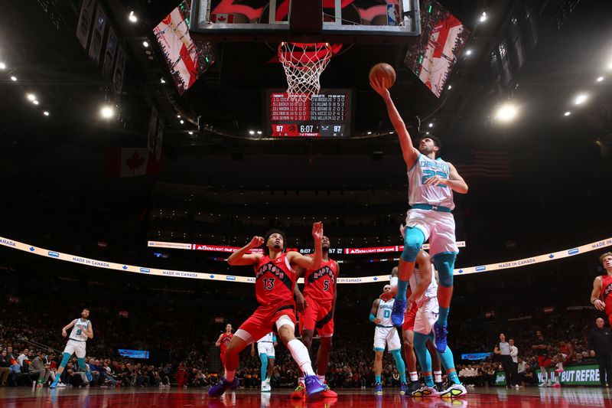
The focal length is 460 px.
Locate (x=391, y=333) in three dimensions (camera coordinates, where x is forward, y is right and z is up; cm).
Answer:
(966, 180, -273)

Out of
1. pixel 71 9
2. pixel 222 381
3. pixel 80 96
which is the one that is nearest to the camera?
pixel 222 381

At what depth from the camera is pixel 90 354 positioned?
2467 centimetres

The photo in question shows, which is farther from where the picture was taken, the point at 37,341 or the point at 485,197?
the point at 485,197

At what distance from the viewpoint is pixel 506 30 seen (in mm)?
14352

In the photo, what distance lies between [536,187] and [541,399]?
2978 cm

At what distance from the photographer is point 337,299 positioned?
113ft

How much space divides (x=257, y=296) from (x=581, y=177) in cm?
3036

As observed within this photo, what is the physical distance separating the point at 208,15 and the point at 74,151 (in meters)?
23.8

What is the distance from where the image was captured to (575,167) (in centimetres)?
2866

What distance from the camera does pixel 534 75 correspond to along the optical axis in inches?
671

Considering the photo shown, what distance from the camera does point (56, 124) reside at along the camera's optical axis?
23.1 metres

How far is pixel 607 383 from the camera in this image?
11.7m

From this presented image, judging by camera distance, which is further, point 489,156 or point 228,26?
point 489,156

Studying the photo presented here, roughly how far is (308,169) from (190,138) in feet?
39.6

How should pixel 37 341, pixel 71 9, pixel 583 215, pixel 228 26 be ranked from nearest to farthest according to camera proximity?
pixel 228 26 → pixel 71 9 → pixel 37 341 → pixel 583 215

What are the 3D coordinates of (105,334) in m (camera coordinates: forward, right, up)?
(27.84, -12.20, -7.95)

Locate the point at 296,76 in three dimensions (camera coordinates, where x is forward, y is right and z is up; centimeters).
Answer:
(1075, -22, 300)

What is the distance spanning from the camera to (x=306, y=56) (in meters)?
11.1

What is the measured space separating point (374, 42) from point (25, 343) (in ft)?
67.2

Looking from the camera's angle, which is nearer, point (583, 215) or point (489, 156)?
point (489, 156)

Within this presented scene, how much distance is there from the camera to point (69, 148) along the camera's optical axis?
26938mm

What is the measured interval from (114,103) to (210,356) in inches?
764
